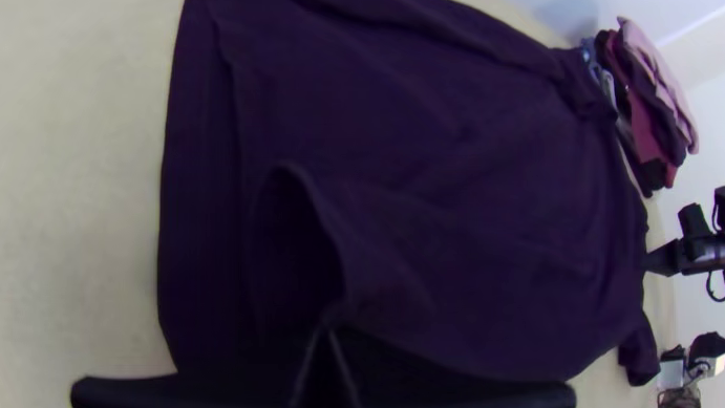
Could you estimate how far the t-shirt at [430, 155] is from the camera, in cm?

About 23.0 centimetres

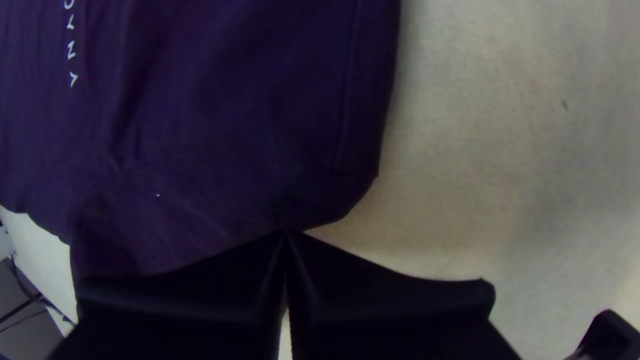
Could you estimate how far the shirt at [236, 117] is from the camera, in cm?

About 10.0 centimetres

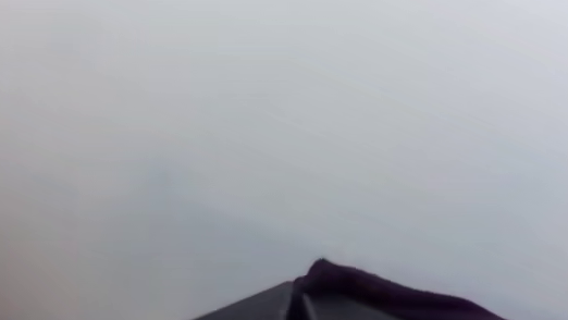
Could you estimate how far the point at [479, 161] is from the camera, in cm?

About 39.2 centimetres

